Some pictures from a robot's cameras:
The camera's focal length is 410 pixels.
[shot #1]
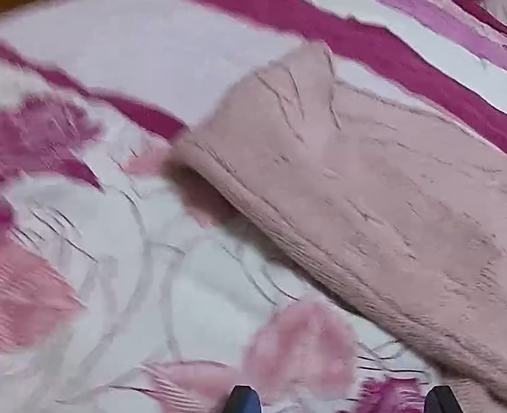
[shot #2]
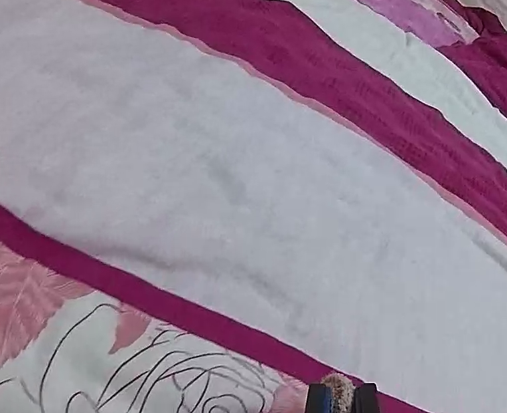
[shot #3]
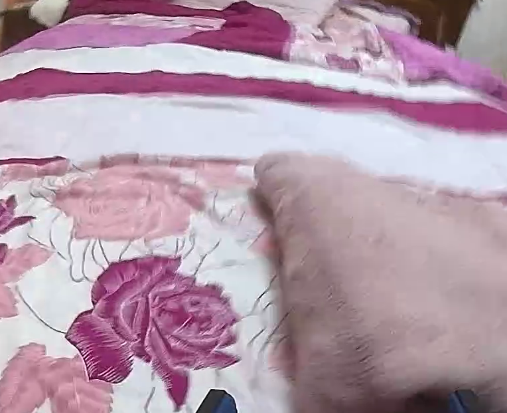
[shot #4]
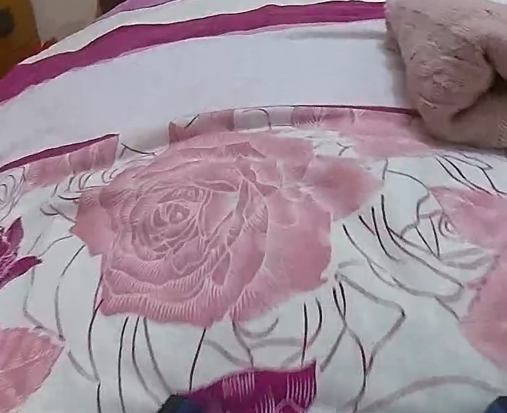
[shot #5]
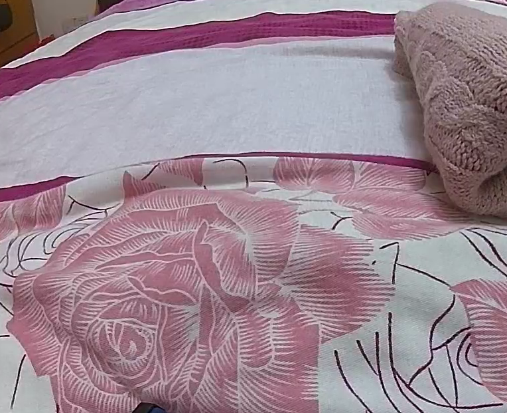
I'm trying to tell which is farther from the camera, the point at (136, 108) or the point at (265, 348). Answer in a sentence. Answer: Checking the point at (136, 108) against the point at (265, 348), the farther from the camera turns out to be the point at (136, 108).
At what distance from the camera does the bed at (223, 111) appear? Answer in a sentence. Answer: From the viewpoint of this photo, the bed at (223, 111) is 22.3 cm away.
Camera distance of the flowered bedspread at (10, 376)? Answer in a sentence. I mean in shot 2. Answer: The range from the camera to the flowered bedspread at (10, 376) is 12.1 cm.
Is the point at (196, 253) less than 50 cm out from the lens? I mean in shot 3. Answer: Yes.
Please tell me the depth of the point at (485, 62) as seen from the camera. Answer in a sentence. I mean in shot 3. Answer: From the lens, the point at (485, 62) is about 210.7 cm away.
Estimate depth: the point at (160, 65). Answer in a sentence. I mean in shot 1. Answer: Judging by eye, the point at (160, 65) is 26.6 cm from the camera.
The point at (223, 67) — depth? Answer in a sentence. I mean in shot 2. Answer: The camera depth at the point at (223, 67) is 29.7 cm.
